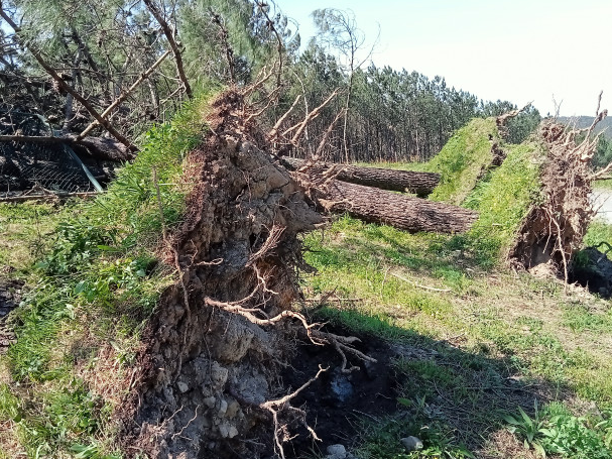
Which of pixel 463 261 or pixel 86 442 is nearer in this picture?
pixel 86 442

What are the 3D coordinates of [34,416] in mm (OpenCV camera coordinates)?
(-1380, 949, 2986)

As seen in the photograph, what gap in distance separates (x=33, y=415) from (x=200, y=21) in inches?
516

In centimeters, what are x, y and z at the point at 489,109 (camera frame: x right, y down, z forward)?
(966, -632, 3159)

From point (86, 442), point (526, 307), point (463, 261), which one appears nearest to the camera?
point (86, 442)

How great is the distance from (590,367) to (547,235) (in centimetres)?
301

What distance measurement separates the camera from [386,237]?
30.7ft

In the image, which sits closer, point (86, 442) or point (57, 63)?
point (86, 442)

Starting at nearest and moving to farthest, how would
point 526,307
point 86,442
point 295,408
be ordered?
point 86,442 → point 295,408 → point 526,307

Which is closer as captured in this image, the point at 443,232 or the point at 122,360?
the point at 122,360

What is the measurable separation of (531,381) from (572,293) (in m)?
2.94

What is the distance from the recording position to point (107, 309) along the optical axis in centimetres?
314

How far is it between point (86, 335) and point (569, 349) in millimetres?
4487

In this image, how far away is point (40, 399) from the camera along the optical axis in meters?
3.07

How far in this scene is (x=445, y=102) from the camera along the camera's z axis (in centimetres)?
3079

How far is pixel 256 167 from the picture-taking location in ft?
11.8

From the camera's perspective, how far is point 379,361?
4621mm

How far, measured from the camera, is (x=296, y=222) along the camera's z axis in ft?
12.8

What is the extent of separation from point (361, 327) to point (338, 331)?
1.11 feet

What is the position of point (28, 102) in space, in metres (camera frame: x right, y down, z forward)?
(-4.37, -2.00, 9.23)

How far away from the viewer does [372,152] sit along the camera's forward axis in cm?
2916

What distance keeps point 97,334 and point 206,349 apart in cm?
59

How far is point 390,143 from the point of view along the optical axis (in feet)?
98.0
